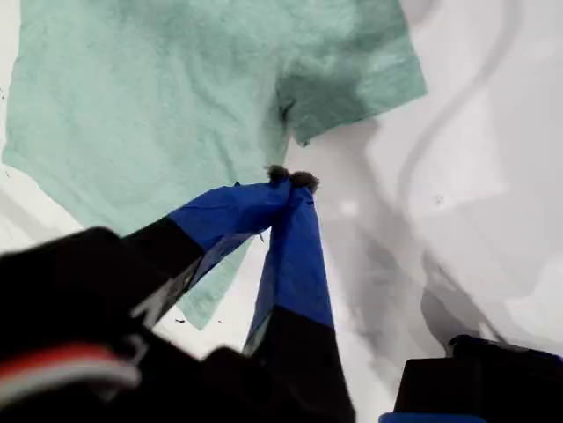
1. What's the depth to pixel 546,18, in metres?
0.215
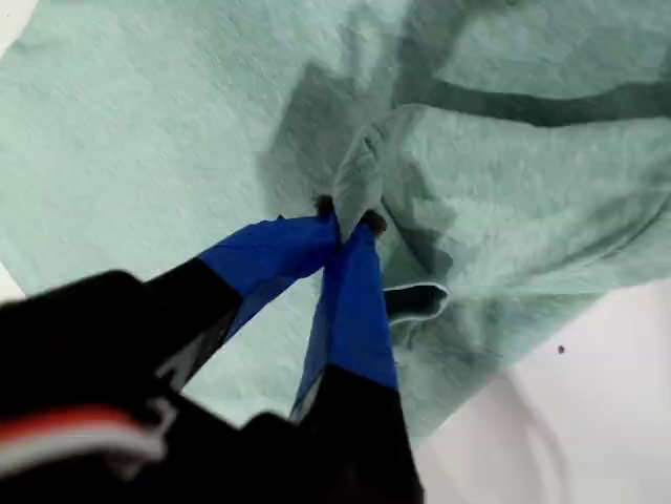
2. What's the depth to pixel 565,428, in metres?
0.185
